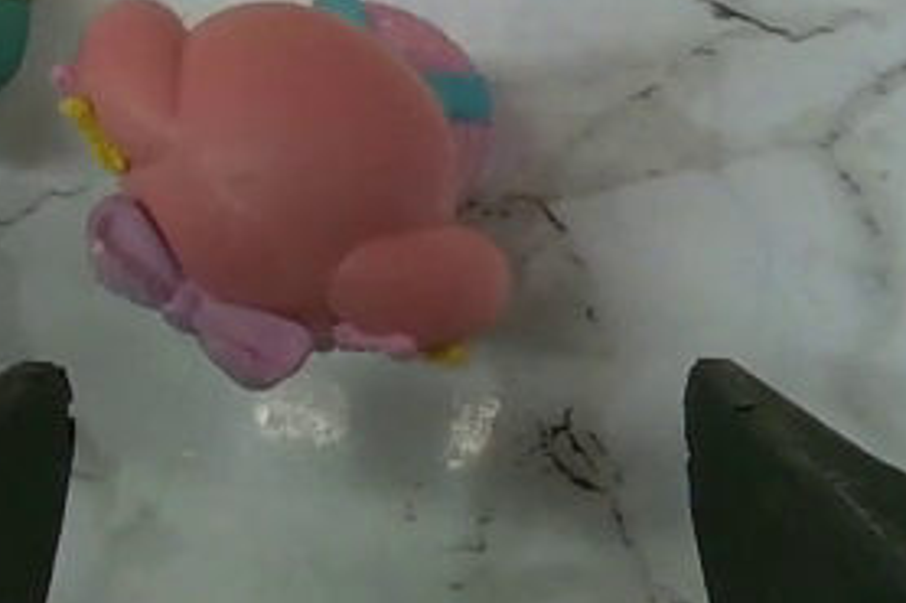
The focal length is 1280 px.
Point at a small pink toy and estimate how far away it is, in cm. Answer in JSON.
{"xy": [298, 148], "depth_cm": 14.1}
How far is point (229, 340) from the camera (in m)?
0.147
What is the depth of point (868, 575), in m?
0.089
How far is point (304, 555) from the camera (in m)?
0.204
